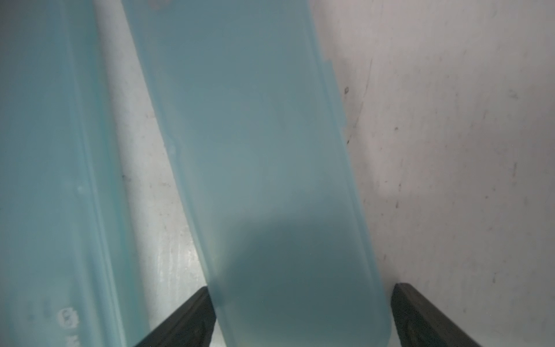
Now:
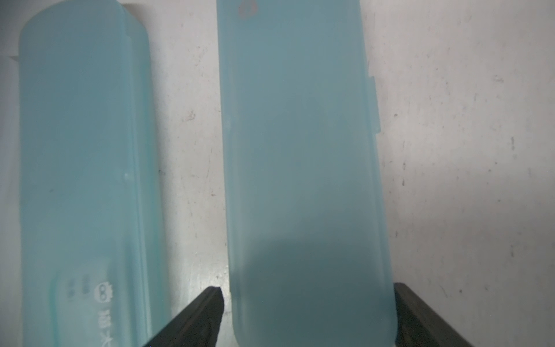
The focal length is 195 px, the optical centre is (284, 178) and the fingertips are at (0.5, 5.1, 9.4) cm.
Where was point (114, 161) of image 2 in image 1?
[65, 171]
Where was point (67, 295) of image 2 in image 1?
[26, 319]
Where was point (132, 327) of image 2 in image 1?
[104, 344]
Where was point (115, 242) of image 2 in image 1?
[74, 260]
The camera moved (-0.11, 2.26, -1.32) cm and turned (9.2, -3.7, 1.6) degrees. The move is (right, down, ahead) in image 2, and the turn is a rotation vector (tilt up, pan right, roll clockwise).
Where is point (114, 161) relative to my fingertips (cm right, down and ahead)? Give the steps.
In image 1: (65, 171)
Lens distortion: small
With the camera's turn undone = (65, 171) rotated by (-9.2, 3.7, -1.6) degrees = (90, 208)
Shift in y = 208 - 161 = 47 px
Pixels from centre = 208 - 178 = 30 px
Depth = (focal length × move down - pixels from centre × move ahead) / shift = (195 × 2.26 - 30 × (-1.32)) / 47 = (440.7 - (-39.6)) / 47 = 480.3 / 47 = 10.2 cm
Right of the camera = (x - centre x) × depth / focal length = (114 - 284) × 10.2 / 195 = -8.9 cm
Down from the camera = (y - centre y) × depth / focal length = (161 - 178) × 10.2 / 195 = -0.9 cm
Offset = (right, down, depth) - fingertips = (-8.9, -0.9, 10.2) - (0.5, 5.1, 9.4) = (-9.4, -6.0, 0.8) cm
Between the fingers? no
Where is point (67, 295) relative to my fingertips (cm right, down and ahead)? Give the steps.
In image 1: (26, 319)
Lens distortion: small
With the camera's turn undone = (26, 319) rotated by (-9.2, 3.7, -1.6) degrees = (30, 366)
Shift in y = 366 - 295 = 71 px
Pixels from centre = 366 - 178 = 188 px
Depth = (focal length × move down - pixels from centre × move ahead) / shift = (195 × 2.26 - 188 × (-1.32)) / 71 = (440.7 - (-248.16)) / 71 = 688.86 / 71 = 9.7 cm
Right of the camera ≈ -10.9 cm
Down from the camera ≈ 5.4 cm
Offset = (right, down, depth) - fingertips = (-10.9, 5.4, 9.7) - (0.5, 5.1, 9.4) = (-11.4, 0.3, 0.3) cm
Between the fingers? no
